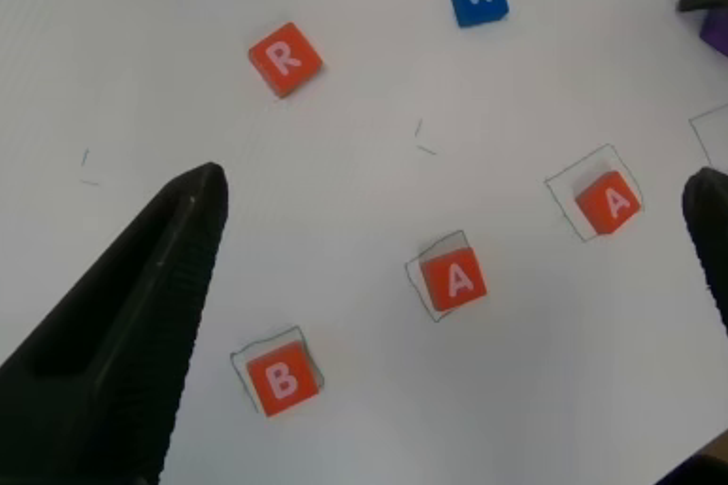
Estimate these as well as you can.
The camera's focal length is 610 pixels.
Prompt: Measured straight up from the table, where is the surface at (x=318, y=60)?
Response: approx. 0.6 inches

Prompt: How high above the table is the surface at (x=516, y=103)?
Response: approx. 0.0 inches

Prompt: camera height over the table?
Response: approx. 13.7 inches

